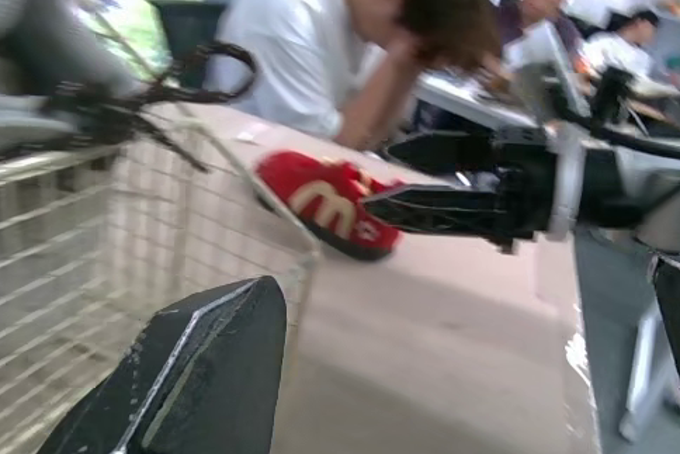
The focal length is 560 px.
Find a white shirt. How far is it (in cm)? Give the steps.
Position in the image: (287, 14)
Edges: (226, 11), (363, 58)
Size in the image = sqrt((363 - 226)^2 + (58 - 11)^2) = 145 px
Physical size ≈ 24.5 cm
Distance from the camera = focal length * physical size / size in the image = 560 * 24.5 / 145 = 94.6 cm
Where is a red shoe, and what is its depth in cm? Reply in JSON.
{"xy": [323, 190], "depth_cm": 44.7}
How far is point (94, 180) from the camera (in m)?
0.194
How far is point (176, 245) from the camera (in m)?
0.266
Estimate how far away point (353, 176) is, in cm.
45.0
